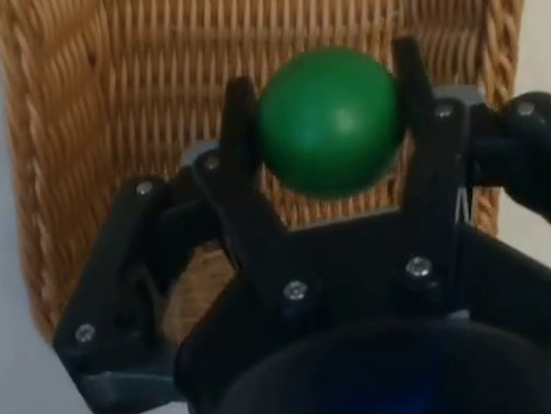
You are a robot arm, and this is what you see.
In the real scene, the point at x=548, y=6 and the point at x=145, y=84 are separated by 6.9 inches, point to point.
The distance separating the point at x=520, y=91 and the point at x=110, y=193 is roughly 7.4 inches.
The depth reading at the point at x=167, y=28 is 13.4 inches.
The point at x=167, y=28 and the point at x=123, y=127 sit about 1.9 inches from each other.
